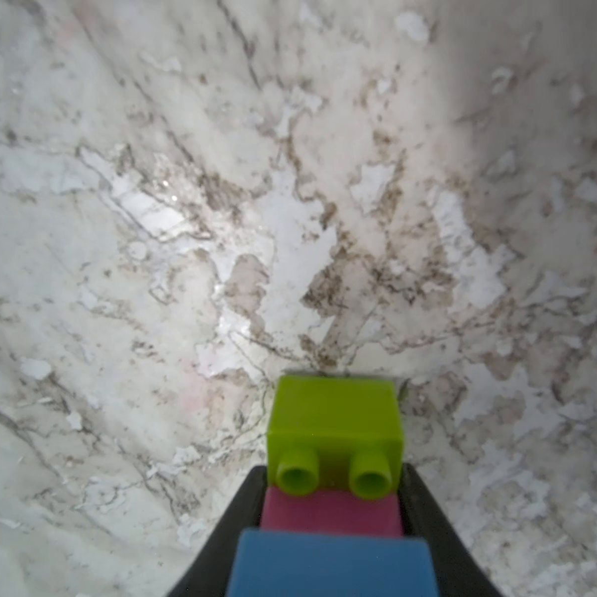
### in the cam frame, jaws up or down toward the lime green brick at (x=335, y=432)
Go up to aim at the lime green brick at (x=335, y=432).

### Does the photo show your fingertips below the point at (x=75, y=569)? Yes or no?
No.

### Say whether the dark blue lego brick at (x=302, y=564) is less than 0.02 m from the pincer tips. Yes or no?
No

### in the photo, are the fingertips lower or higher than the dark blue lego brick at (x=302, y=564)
The fingertips are higher in the photo.

